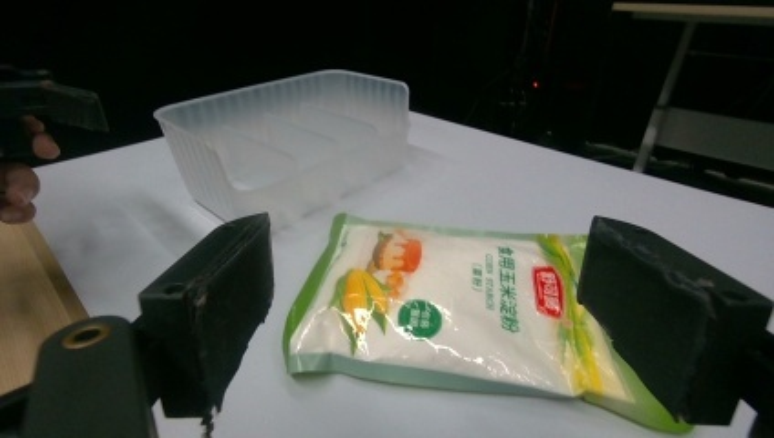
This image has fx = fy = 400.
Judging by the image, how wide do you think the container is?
Around 23.8 centimetres, I'd say.

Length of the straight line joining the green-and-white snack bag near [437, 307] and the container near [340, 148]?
It comes to 19.8 centimetres.

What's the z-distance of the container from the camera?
Looks like 37.8 centimetres.

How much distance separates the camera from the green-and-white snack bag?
Close to 23.9 centimetres.

